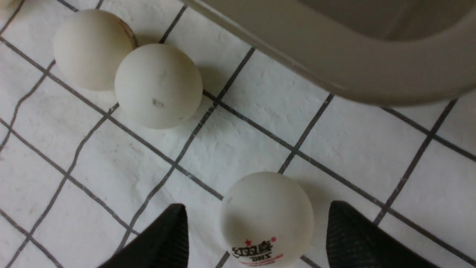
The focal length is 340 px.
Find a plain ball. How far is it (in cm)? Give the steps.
Pixel: (159, 90)
Edges: (115, 86), (202, 86)
Apparent size = 202 - 115 = 87 px
True size ≈ 4.0 cm
Depth = focal length * true size / apparent size = 340 * 4.0 / 87 = 15.6 cm
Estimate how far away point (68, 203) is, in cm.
18.4
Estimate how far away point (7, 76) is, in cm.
20.3
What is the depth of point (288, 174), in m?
0.165
